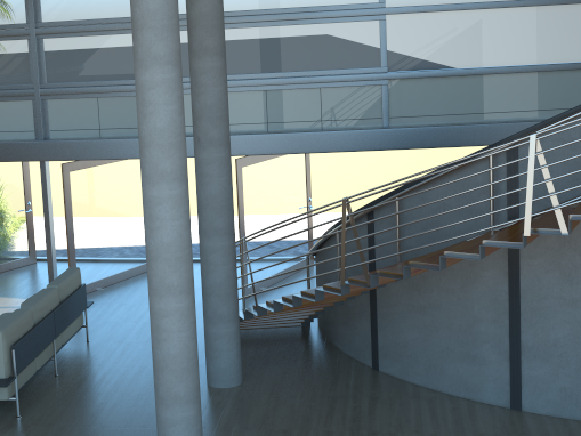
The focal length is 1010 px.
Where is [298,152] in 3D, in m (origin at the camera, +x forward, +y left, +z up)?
(13.94, -0.10, 0.90)

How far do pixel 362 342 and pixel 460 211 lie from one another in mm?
2181

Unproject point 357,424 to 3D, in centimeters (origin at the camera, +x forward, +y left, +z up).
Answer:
(968, -62, -192)

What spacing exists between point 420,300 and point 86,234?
6.02 metres

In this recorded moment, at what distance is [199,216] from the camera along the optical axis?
10457 mm

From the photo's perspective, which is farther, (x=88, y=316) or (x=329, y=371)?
(x=88, y=316)

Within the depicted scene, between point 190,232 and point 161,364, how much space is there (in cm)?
111

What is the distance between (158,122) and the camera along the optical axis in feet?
25.8

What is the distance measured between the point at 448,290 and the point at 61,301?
4412 millimetres

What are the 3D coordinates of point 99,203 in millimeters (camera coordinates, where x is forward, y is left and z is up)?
(14849, 2827, 208)

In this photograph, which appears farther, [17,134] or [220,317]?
[17,134]

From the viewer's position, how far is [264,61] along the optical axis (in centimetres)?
1402

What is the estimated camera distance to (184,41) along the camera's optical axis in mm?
14065

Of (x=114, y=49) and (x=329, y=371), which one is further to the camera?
(x=114, y=49)

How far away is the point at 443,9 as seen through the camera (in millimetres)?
13793

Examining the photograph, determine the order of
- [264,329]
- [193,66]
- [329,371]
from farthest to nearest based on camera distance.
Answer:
[264,329] → [329,371] → [193,66]

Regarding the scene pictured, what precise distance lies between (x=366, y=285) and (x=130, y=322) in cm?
490

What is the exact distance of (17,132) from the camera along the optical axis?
14.7 meters

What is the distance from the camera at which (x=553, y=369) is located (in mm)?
9674

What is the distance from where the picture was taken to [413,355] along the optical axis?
10624 millimetres

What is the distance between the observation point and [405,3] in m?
13.8

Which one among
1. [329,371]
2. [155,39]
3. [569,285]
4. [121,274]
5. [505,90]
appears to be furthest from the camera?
[121,274]

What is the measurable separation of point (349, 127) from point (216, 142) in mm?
4246
